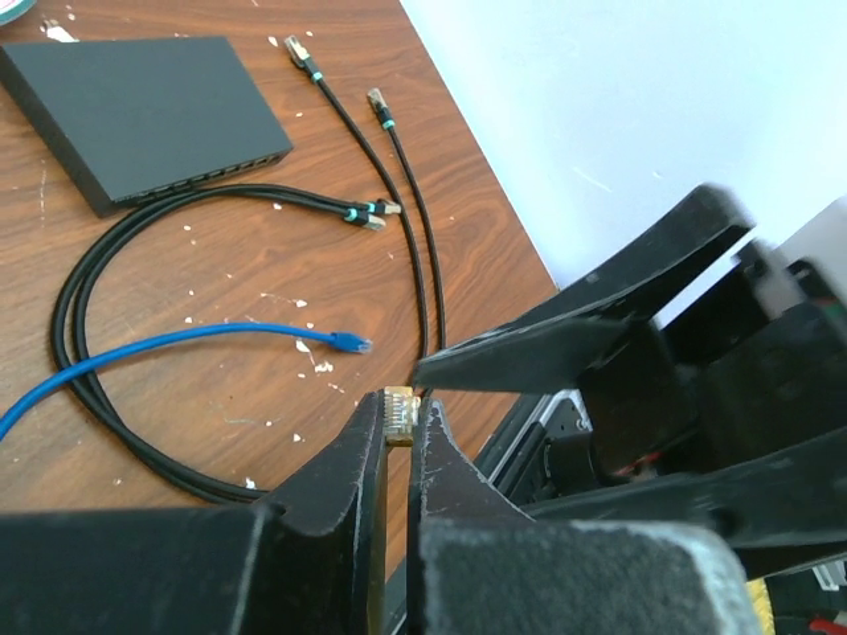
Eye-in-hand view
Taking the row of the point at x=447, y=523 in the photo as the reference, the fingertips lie above it.
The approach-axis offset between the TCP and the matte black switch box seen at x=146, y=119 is 24 cm.
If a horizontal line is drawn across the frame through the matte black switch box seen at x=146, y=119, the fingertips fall below it.
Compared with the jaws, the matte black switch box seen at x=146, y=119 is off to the left.
